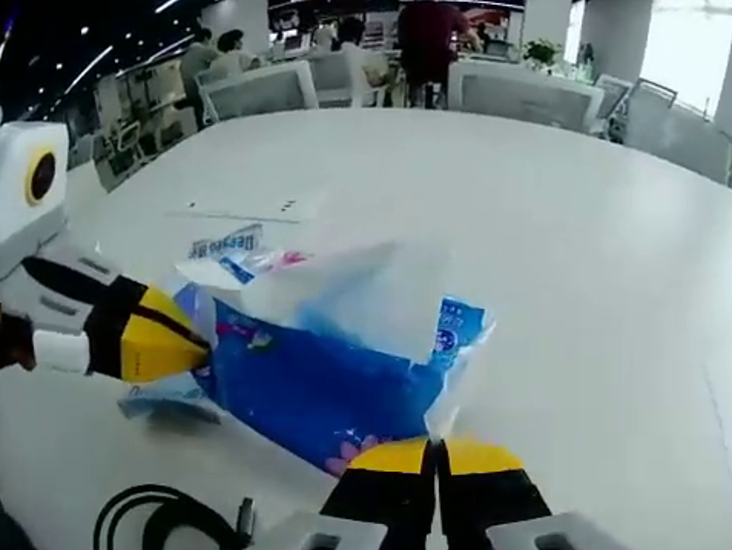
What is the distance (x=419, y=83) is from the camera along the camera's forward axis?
2294mm

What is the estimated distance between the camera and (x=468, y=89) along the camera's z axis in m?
0.78

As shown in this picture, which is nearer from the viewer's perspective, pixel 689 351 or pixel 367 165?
pixel 689 351

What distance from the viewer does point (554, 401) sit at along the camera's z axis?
19.6 cm

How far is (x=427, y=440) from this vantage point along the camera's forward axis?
10.0cm

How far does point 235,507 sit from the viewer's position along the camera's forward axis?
16.5cm

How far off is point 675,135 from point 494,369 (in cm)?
115.7

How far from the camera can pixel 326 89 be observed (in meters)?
2.18

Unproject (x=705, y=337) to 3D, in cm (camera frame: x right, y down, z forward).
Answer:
(36.0, 6.3, 19.9)

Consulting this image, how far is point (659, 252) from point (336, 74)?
2384mm

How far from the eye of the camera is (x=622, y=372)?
199 mm

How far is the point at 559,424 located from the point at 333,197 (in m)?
0.39

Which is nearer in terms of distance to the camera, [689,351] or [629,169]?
[689,351]

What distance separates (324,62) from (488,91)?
5.853ft

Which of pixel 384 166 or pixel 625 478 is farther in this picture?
pixel 384 166

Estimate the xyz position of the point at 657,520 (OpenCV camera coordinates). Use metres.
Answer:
(0.190, 0.171, 0.102)

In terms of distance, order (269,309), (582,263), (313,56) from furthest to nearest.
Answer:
(313,56), (582,263), (269,309)

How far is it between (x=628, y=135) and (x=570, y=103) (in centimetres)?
28.1

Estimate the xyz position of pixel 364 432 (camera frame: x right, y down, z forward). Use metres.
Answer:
(-0.002, 0.059, 0.113)

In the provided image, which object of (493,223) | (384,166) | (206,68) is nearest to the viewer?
(493,223)

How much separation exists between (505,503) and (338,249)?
313 millimetres

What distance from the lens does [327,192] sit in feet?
1.51

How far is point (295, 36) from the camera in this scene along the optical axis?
121.78 inches
